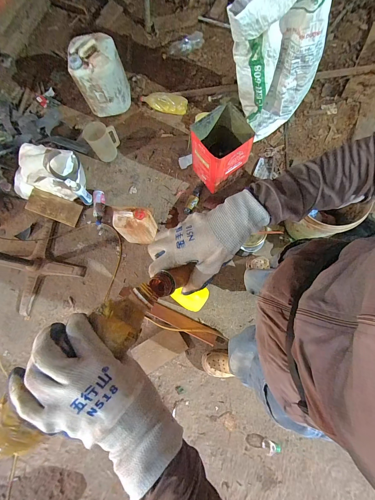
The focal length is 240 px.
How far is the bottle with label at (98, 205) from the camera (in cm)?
144.0
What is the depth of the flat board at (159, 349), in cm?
121.6
